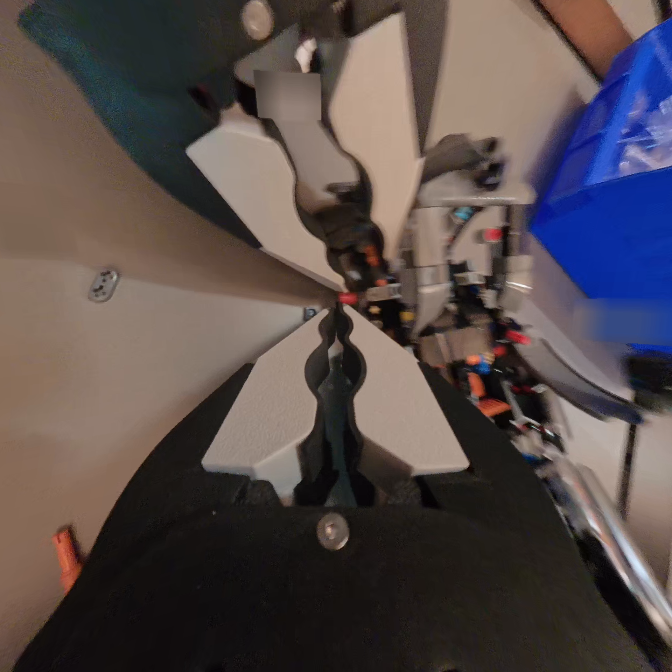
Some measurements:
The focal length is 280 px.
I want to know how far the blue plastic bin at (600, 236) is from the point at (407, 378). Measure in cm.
I'd say 23.4 cm.

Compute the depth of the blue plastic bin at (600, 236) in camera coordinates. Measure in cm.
Maybe 21.3 cm.

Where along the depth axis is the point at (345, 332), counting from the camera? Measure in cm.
Maybe 12.2 cm.

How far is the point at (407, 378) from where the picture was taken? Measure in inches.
I'd estimate 3.5 in.

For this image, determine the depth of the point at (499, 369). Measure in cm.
It's 15.9 cm away.

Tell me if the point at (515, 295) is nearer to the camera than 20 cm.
Yes

